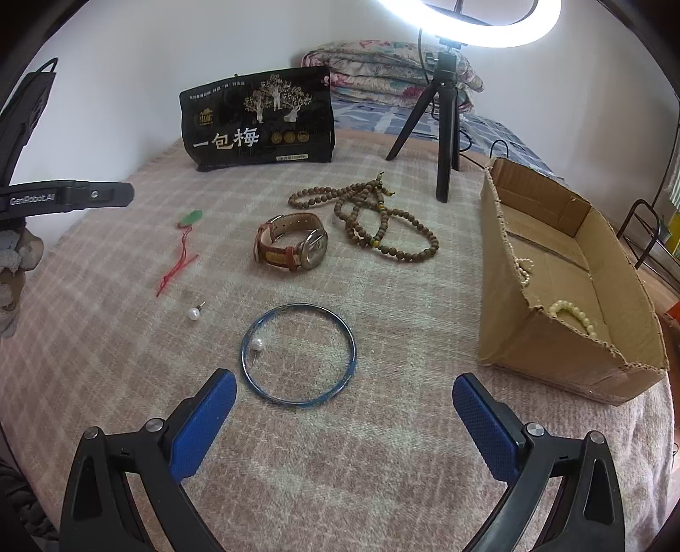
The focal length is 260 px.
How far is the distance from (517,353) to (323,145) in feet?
1.138

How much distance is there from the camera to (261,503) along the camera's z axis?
0.317 ft

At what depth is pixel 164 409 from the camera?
0.125 m

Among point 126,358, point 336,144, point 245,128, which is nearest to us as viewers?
point 126,358

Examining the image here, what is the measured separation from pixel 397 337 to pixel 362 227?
10.3 cm

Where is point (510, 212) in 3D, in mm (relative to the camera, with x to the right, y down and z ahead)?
(212, -105, 268)

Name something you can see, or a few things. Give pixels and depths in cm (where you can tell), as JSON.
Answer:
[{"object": "pearl necklace", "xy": [525, 269]}, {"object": "checked blanket", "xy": [383, 466], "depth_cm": 11.2}, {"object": "cream bead bracelet", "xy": [575, 311]}, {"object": "wooden bead necklace", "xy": [374, 221]}, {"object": "blue bangle", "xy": [298, 354]}, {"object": "pearl stud", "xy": [256, 344], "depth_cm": 15.5}]

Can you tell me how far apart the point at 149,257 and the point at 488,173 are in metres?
0.344

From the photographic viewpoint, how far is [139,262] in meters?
0.206

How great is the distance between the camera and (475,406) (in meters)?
0.083

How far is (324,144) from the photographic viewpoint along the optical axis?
32.8 cm

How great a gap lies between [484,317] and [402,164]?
0.286 meters

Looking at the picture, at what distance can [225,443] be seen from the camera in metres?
0.117

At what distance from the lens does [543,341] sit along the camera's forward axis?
10.2 centimetres

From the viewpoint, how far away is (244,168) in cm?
34.0

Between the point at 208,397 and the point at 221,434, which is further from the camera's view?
the point at 221,434

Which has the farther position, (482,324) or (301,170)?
(301,170)

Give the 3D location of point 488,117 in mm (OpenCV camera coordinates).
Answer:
(866, -1051, 1101)
